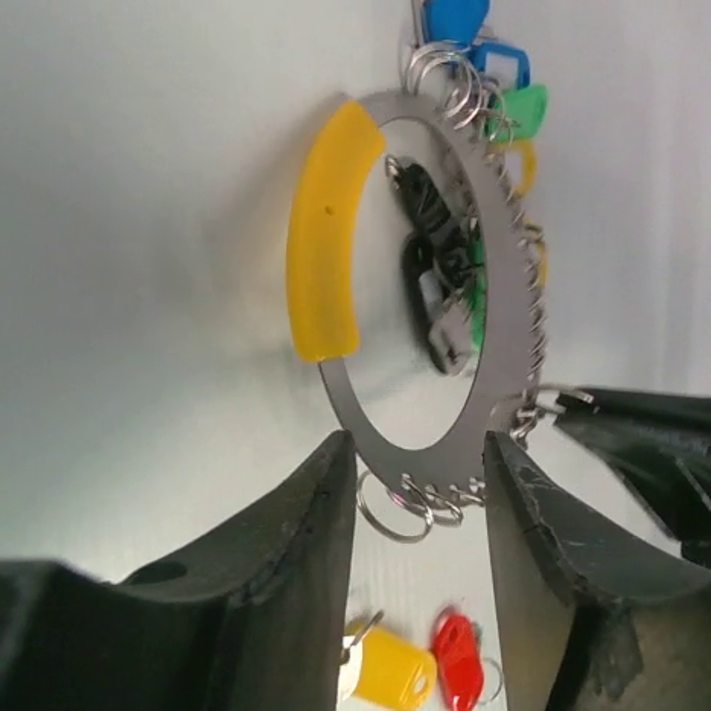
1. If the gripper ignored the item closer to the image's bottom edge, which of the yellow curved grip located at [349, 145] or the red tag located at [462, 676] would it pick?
The yellow curved grip
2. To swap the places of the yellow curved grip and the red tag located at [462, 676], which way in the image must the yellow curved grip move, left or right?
Right
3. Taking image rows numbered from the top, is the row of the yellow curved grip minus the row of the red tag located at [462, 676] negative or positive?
Negative
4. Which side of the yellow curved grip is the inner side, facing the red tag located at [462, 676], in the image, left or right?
Right
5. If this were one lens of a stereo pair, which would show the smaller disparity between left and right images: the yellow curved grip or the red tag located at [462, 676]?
The red tag
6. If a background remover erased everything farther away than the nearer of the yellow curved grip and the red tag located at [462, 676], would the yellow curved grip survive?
Yes
